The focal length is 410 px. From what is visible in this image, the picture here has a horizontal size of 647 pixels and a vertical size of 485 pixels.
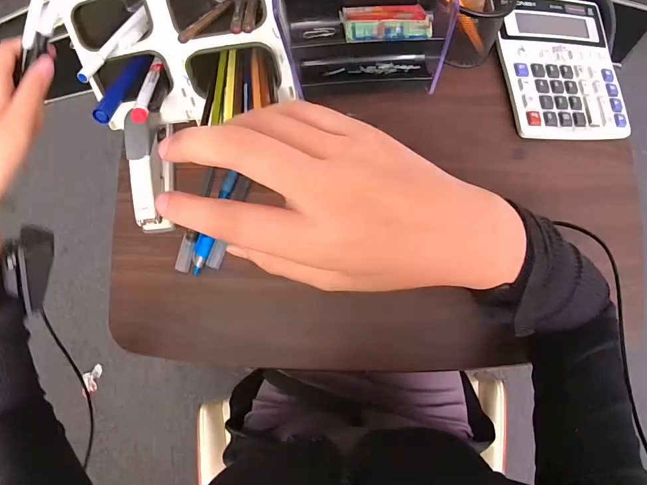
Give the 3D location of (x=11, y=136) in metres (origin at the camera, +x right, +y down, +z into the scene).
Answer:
(-0.185, -0.064, 0.187)

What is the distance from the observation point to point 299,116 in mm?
170

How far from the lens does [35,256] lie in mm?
242

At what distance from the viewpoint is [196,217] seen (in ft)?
0.514

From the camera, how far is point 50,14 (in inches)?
7.80

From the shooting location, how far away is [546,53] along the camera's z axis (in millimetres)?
361

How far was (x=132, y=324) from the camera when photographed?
0.381 meters

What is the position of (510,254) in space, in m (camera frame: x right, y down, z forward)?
(0.099, 0.007, 0.199)

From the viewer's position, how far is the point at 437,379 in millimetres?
541

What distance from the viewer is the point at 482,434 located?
56.8 centimetres

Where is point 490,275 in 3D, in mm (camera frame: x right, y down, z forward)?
(87, 18, 197)

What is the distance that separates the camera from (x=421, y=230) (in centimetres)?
17.2
